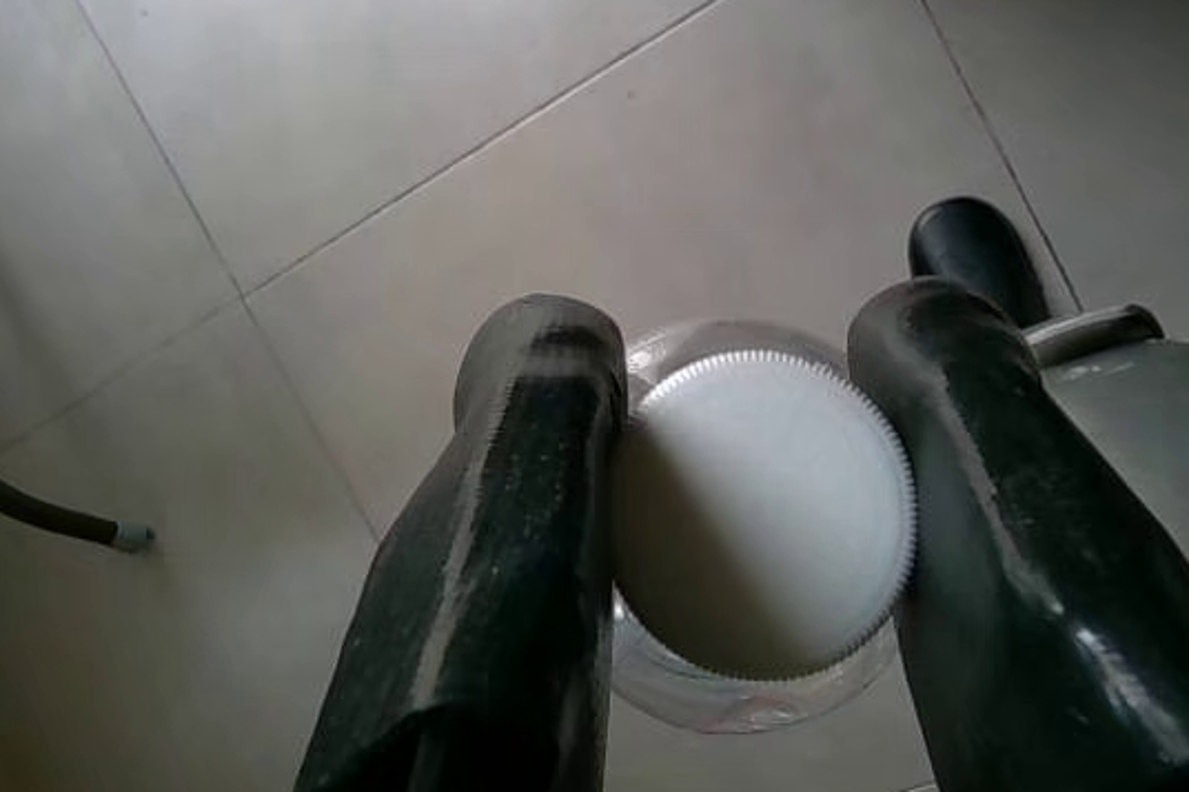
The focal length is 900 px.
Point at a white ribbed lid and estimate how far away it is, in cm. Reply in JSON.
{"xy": [761, 484], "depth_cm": 7.7}
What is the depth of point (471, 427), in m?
0.072
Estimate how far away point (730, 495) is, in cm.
7.7
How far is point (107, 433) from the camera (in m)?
0.842
